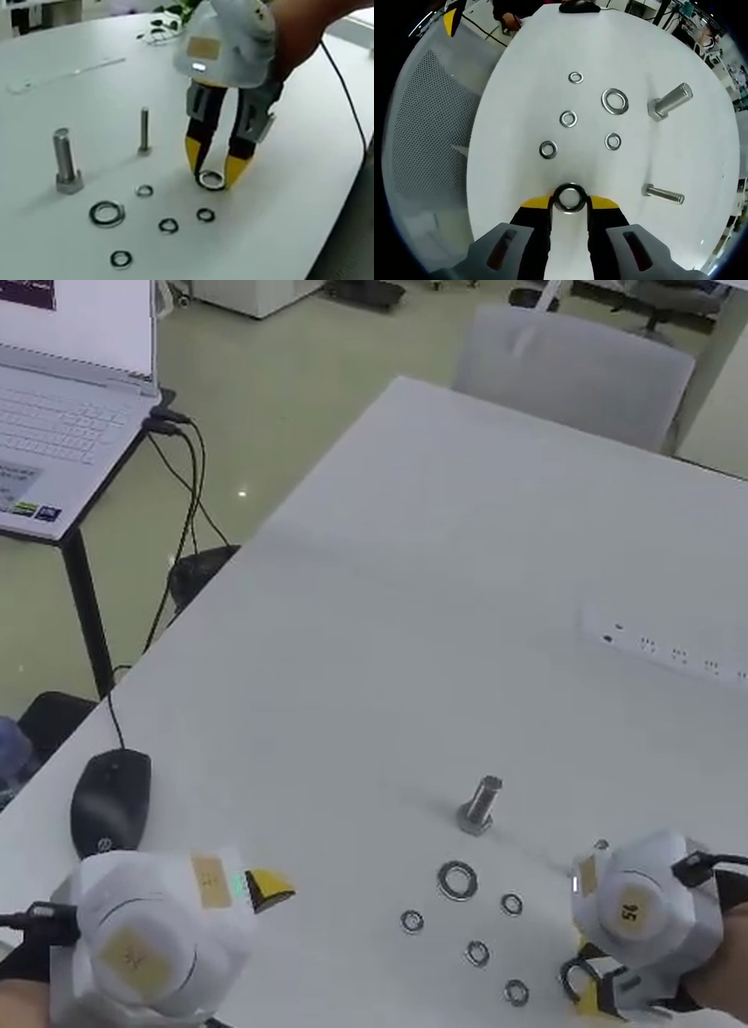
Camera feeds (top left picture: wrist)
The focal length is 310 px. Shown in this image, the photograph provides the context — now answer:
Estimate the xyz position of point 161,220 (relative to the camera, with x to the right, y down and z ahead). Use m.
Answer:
(-0.025, 0.077, 0.287)

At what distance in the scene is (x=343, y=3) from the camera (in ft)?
0.81

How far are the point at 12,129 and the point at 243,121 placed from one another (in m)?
0.34

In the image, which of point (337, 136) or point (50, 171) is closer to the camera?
point (50, 171)

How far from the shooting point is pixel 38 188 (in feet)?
1.00

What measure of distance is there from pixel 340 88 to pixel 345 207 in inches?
21.03

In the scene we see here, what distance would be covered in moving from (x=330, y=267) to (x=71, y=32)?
3.592 feet

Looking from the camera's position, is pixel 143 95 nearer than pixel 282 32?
No

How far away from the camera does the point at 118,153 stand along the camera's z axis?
1.244 ft

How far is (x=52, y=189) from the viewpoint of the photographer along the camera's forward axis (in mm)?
307

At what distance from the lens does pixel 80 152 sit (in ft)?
1.23

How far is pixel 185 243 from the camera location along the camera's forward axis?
0.27 metres

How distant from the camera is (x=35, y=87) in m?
0.56

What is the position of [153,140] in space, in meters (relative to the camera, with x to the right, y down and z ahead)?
(-0.045, 0.001, 0.415)

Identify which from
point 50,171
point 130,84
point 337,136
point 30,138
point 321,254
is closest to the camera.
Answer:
point 321,254

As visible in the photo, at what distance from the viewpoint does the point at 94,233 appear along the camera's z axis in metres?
0.26

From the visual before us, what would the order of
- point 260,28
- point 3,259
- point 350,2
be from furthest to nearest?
1. point 350,2
2. point 3,259
3. point 260,28

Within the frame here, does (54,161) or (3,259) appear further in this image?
(54,161)

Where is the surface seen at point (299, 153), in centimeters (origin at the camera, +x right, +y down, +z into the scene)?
(16.6, 1.6, 43.1)

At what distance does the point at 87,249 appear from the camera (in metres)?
0.25

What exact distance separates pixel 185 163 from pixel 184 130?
85 mm

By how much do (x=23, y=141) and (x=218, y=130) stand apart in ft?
0.93

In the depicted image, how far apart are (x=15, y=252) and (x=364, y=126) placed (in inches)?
25.27
